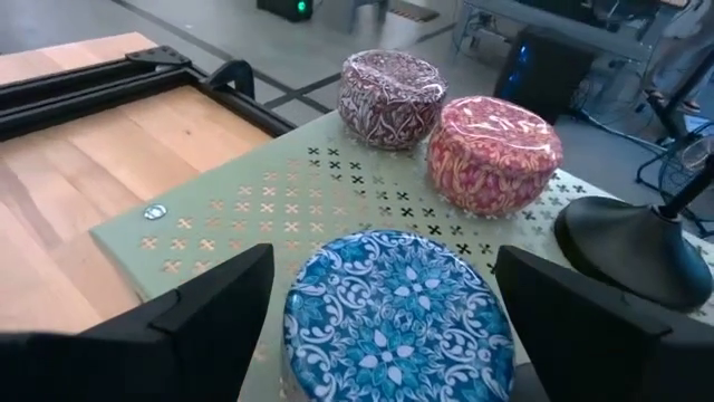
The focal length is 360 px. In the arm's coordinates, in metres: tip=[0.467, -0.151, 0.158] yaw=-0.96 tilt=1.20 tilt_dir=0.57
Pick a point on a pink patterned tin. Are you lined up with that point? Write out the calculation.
Pink patterned tin: at (491, 151)
Spot straight below the gripper: (390, 259)
Gap right in the picture: about 0.054 m
Gap up in the picture: about 0.073 m
Picture right, in the arm's axes = (cos(yaw), sin(yaw)) = (cos(-0.96), sin(-0.96)) = (0.574, -0.819)
Picture up, in the arm's axes = (-sin(yaw), cos(yaw)) = (0.819, 0.574)
Move = gap right * picture right + gap up * picture up = 0.054 * (0.574, -0.819) + 0.073 * (0.819, 0.574) = (0.091, -0.002) m
New position = tip + move = (0.467, -0.151) + (0.091, -0.002) = (0.558, -0.153) m
Length of the move = sqrt(0.091^2 + (-0.002)^2) = 0.091 m
Lined up (within 0.02 m)? 0.091 >= 0.02, so no
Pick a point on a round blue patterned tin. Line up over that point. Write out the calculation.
Round blue patterned tin: at (396, 313)
Spot straight below the gripper: (390, 259)
Gap right in the picture: about -0.001 m
Gap up in the picture: about -0.021 m
Picture right, in the arm's axes = (cos(yaw), sin(yaw)) = (cos(-0.96), sin(-0.96)) = (0.574, -0.819)
Picture up, in the arm's axes = (-sin(yaw), cos(yaw)) = (0.819, 0.574)
Move = gap right * picture right + gap up * picture up = -0.001 * (0.574, -0.819) + (-0.021) * (0.819, 0.574) = (-0.018, -0.011) m
New position = tip + move = (0.467, -0.151) + (-0.018, -0.011) = (0.449, -0.162) m
Length of the move = sqrt((-0.018)^2 + (-0.011)^2) = 0.021 m
Lined up already (within 0.02 m)? 0.021 >= 0.02, so no
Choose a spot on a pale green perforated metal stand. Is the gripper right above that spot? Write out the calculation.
Pale green perforated metal stand: at (223, 212)
Spot straight below the gripper: (390, 259)
Gap right in the picture: about -0.066 m
Gap up in the picture: about 0.047 m
Picture right, in the arm's axes = (cos(yaw), sin(yaw)) = (cos(-0.96), sin(-0.96)) = (0.574, -0.819)
Picture up, in the arm's axes = (-sin(yaw), cos(yaw)) = (0.819, 0.574)
Move = gap right * picture right + gap up * picture up = -0.066 * (0.574, -0.819) + 0.047 * (0.819, 0.574) = (0.001, 0.081) m
New position = tip + move = (0.467, -0.151) + (0.001, 0.081) = (0.468, -0.070) m
Length of the move = sqrt(0.001^2 + 0.081^2) = 0.081 m
Lined up (within 0.02 m)? 0.081 >= 0.02, so no
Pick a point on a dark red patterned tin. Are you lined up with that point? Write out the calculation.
Dark red patterned tin: at (391, 95)
Spot straight below the gripper: (390, 259)
Gap right in the picture: about 0.007 m
Gap up in the picture: about 0.107 m
Picture right, in the arm's axes = (cos(yaw), sin(yaw)) = (cos(-0.96), sin(-0.96)) = (0.574, -0.819)
Picture up, in the arm's axes = (-sin(yaw), cos(yaw)) = (0.819, 0.574)
Move = gap right * picture right + gap up * picture up = 0.007 * (0.574, -0.819) + 0.107 * (0.819, 0.574) = (0.092, 0.056) m
New position = tip + move = (0.467, -0.151) + (0.092, 0.056) = (0.559, -0.095) m
Length of the move = sqrt(0.092^2 + 0.056^2) = 0.108 m
Lined up (within 0.02 m)? 0.108 >= 0.02, so no
